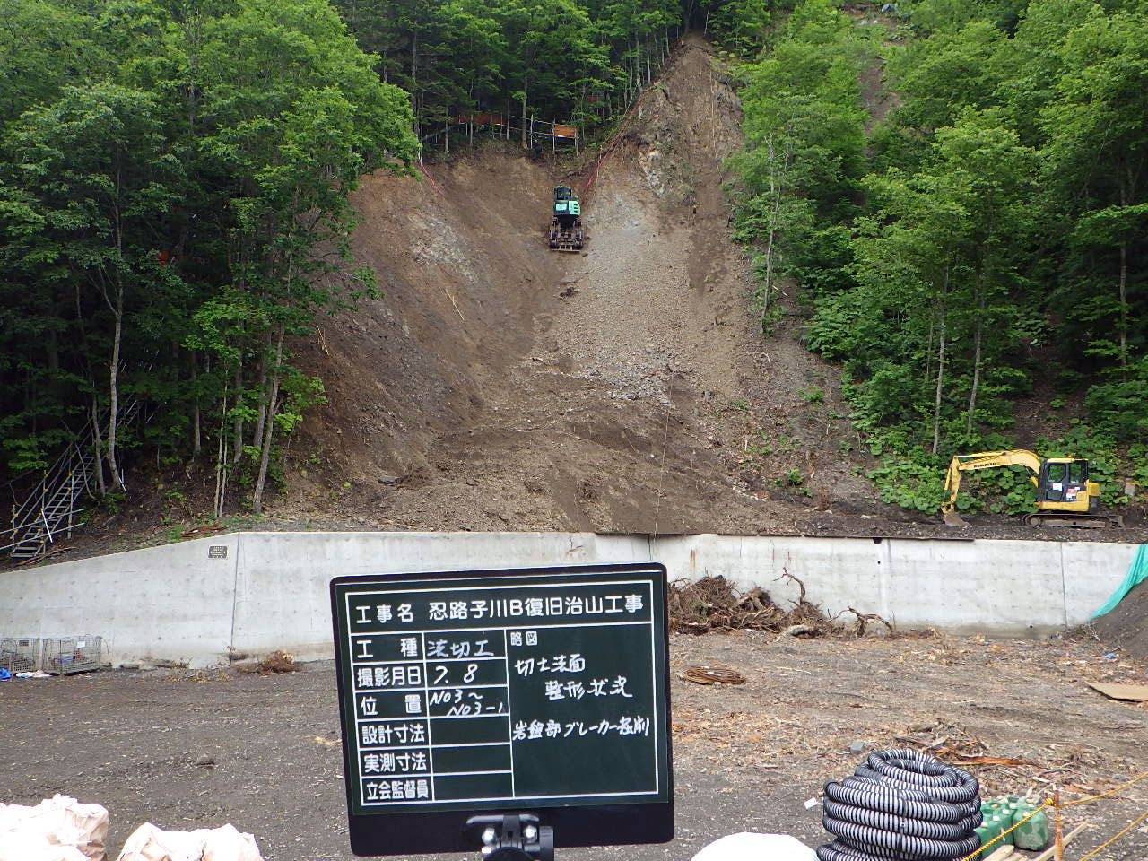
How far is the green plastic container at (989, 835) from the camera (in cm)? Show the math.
Endpoints: (984, 815), (988, 855)
Real size ≈ 27.3 cm
Apparent size = √((988 − 984)² + (855 − 815)²) = 40 px
Focal length ≈ 810 px
Distance = focal length × real size / apparent size = 810 × 27.3 / 40 = 552.8 cm
